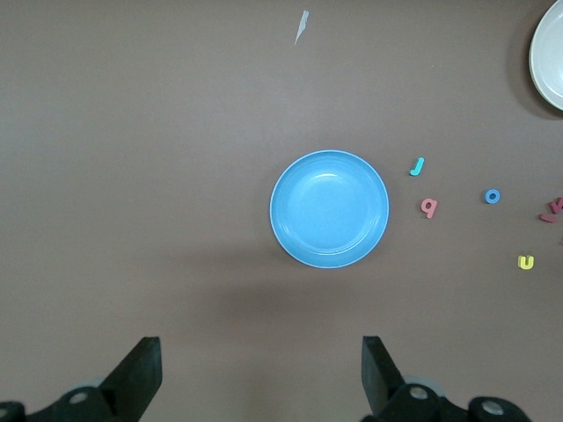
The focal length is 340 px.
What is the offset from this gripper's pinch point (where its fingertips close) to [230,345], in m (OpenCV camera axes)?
(-0.087, 0.176, 0.456)

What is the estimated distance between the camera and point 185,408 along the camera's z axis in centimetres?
63.6

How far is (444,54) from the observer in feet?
1.829

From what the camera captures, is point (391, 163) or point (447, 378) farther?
point (447, 378)

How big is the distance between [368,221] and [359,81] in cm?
23.4

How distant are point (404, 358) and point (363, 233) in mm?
253

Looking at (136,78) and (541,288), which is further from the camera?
(541,288)

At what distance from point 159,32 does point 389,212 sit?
1.589ft

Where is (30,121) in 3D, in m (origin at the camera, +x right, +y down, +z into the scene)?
(-0.423, -0.155, 0.563)

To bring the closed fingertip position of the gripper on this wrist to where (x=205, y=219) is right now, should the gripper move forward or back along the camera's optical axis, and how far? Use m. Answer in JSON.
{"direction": "forward", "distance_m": 0.425}

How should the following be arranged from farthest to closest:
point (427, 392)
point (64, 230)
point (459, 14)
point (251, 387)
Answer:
point (251, 387)
point (64, 230)
point (459, 14)
point (427, 392)

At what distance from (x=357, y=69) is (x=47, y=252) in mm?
619

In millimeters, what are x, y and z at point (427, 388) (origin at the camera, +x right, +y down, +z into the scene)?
(45, 54, 105)

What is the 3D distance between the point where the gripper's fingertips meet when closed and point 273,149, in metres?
0.445

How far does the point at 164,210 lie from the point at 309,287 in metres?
0.286

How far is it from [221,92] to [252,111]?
60 millimetres

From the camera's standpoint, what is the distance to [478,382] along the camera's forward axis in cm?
63.7

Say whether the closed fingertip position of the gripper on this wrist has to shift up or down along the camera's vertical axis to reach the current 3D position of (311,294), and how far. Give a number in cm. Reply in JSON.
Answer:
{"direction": "down", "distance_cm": 8.1}

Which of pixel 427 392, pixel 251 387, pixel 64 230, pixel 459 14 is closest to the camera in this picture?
pixel 427 392

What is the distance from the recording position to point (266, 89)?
56.1 centimetres

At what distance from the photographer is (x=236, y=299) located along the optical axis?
1.998ft

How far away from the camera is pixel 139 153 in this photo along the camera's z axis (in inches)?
22.54

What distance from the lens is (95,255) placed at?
23.43 inches

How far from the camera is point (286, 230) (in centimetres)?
58.0

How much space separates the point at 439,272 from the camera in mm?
607

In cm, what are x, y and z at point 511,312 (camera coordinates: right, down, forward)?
(41.7, 17.9, 61.9)

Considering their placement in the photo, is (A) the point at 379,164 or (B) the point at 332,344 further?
(B) the point at 332,344
